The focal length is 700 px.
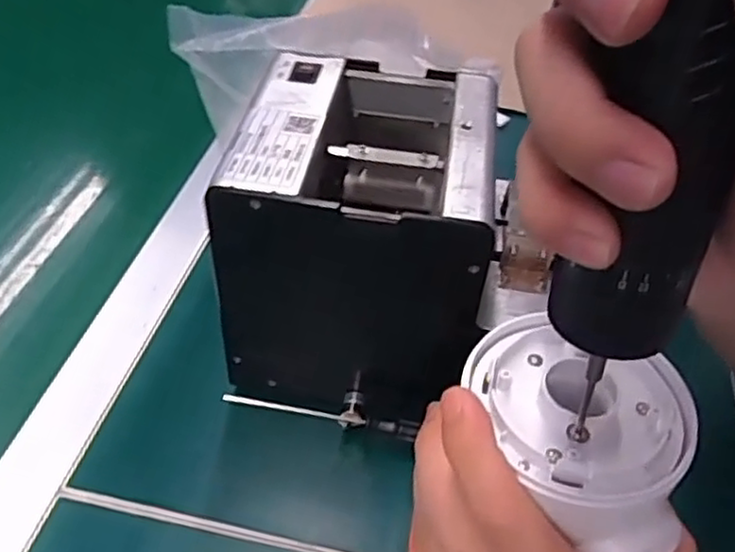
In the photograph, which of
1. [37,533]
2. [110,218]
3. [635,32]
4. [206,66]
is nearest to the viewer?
[635,32]

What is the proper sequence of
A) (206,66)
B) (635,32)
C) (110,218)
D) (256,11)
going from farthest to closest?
1. (110,218)
2. (256,11)
3. (206,66)
4. (635,32)

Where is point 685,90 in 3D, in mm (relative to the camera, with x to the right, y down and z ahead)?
(68, -40, 148)

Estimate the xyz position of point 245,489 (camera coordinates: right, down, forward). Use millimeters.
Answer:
(-63, 109, 355)

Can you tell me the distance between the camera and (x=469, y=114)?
0.342 m

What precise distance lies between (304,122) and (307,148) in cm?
2.0

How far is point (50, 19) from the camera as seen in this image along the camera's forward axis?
0.957 meters

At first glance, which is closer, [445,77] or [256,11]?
[445,77]

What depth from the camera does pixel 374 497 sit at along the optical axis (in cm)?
35.8

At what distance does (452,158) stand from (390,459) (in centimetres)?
16.2

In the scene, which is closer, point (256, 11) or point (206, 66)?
point (206, 66)

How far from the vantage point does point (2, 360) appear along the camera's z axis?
116.1 cm

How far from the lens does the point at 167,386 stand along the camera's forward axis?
15.49 inches

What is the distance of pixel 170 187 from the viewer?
124.1 cm

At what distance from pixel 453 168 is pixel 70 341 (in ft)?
3.569

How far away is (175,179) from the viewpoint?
48.88 inches

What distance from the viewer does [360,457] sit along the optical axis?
36.9 cm

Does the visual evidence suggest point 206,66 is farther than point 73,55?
No

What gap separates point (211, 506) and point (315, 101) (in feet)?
0.685

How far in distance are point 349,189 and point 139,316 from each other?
0.178 meters

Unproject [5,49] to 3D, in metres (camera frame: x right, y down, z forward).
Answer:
(-0.494, -0.309, 0.949)

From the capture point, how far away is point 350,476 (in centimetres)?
36.3
